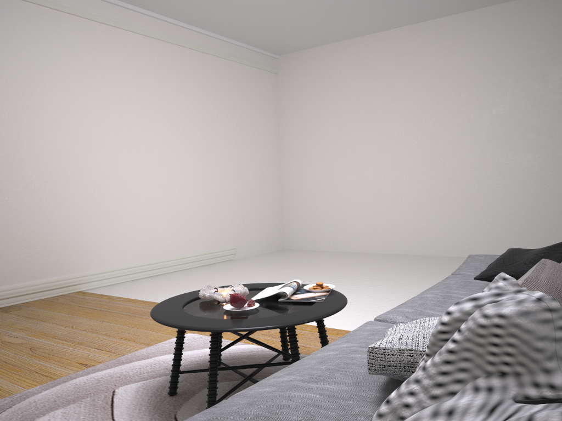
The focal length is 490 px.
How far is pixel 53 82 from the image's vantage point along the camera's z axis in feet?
16.2

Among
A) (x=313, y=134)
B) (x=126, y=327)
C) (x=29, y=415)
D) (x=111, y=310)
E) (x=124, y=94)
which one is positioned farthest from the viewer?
(x=313, y=134)

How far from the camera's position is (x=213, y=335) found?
2.06 m

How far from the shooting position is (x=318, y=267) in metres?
6.11

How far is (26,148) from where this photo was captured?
185 inches

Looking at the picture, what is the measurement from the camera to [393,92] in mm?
6944

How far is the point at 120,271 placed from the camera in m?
5.52

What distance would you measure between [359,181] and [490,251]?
2.12 meters

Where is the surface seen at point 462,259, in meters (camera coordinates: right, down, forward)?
(2.10, 0.63, 6.31)

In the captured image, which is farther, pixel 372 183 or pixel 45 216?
pixel 372 183

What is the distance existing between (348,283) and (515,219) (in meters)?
2.54

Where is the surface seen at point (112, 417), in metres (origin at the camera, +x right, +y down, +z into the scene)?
(-0.82, 0.91, 2.13)

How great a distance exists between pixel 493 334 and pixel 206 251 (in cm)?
631

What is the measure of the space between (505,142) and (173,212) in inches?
169

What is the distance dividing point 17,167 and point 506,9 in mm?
5833

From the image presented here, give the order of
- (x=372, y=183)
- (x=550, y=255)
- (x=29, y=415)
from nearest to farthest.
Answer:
(x=29, y=415), (x=550, y=255), (x=372, y=183)

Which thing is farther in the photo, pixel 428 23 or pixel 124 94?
pixel 428 23

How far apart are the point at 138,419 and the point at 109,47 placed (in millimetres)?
4569

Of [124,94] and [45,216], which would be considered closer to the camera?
[45,216]

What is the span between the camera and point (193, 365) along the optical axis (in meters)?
2.74

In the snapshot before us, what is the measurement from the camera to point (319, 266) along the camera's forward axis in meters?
6.20

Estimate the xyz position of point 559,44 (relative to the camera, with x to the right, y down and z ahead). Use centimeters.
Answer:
(306, -197, 575)

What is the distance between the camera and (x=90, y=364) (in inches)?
113
